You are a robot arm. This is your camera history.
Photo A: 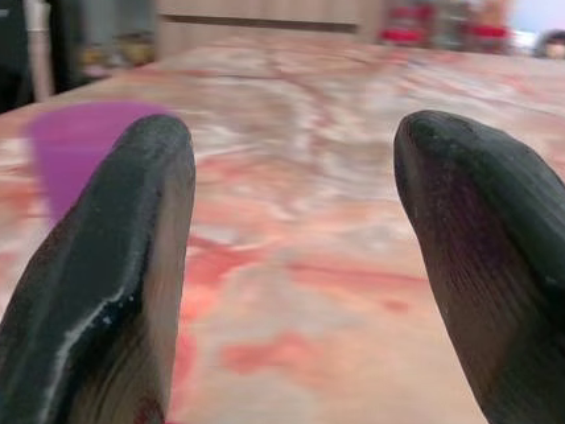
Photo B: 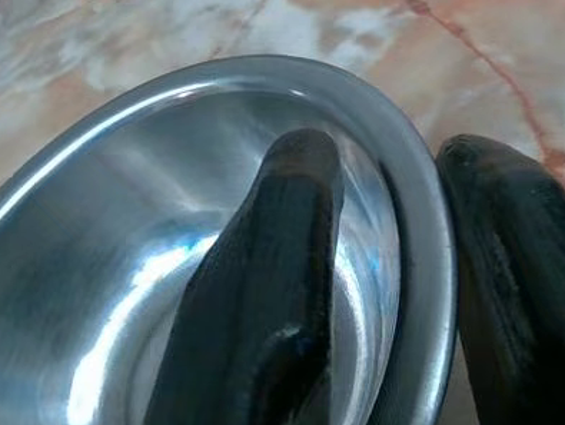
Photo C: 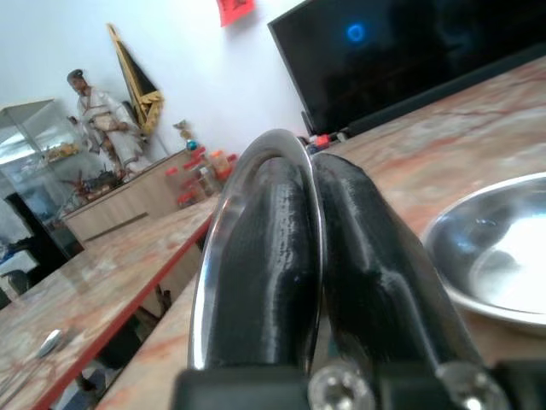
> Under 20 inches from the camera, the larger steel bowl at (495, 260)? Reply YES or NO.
YES
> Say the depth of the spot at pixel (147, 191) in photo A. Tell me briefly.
2.6 inches, roughly.
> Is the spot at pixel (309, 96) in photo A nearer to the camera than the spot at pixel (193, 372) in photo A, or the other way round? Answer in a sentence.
The spot at pixel (193, 372) in photo A is closer.
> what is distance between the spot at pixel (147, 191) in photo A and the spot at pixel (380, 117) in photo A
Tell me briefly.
Roughly 21.1 inches.
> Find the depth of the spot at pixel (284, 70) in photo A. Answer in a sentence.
It's roughly 30.9 inches from the lens.
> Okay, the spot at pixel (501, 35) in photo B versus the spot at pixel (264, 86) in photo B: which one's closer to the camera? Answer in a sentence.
The spot at pixel (264, 86) in photo B is closest.
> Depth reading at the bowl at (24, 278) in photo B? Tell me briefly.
Estimated at 6.1 inches.
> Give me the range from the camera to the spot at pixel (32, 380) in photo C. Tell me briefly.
Looks like 21.2 inches.
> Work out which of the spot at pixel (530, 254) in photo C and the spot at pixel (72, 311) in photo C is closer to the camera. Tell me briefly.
the spot at pixel (530, 254) in photo C
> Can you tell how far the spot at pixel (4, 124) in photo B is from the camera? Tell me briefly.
Maybe 11.3 inches.
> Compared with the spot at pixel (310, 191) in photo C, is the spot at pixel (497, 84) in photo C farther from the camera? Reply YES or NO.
YES
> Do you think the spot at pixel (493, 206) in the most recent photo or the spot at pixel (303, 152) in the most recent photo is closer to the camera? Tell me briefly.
the spot at pixel (303, 152) in the most recent photo
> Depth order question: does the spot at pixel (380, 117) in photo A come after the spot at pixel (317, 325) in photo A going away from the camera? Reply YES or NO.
YES
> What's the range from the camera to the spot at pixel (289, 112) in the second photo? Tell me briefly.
5.2 inches, roughly.
